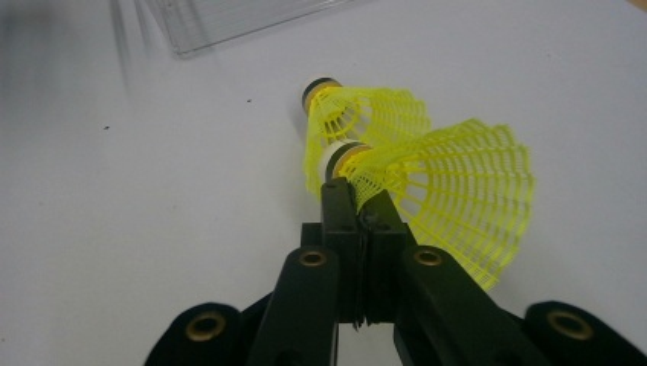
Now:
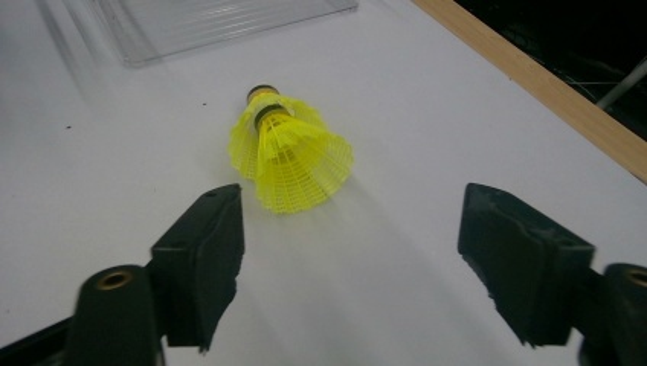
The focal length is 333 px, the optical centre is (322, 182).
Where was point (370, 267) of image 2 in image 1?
hidden
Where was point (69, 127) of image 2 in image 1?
[107, 127]
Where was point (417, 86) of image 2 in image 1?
[546, 71]
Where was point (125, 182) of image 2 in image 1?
[149, 196]
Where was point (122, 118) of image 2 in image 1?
[161, 118]
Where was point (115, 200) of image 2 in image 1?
[134, 218]
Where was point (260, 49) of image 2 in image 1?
[327, 30]
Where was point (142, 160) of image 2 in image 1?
[171, 170]
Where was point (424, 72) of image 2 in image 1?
[560, 50]
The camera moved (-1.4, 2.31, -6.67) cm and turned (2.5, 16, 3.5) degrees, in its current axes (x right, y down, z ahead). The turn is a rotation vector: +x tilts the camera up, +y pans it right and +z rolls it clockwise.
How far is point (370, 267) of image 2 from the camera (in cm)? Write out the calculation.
Match in image 1: hidden, so can't triangulate
Depth by eye ≈ 21.2 cm
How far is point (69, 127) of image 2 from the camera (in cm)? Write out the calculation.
Match in image 1: (107, 127)
Lens distortion: small
Corrected for the turn = (107, 127) rotated by (-2.5, -16, -3.5) degrees = (-61, 149)
Shift in x = -61 - 69 = -130 px
Pixels from centre = -61 - 322 = -383 px
Depth = (focal length * move right - pixels from centre * move ahead) / shift = (333 * (-1.4) - (-383) * (-6.67)) / (-130) = (-466.2 - 2554.61) / (-130) = -3020.81 / (-130) = 23.2 cm
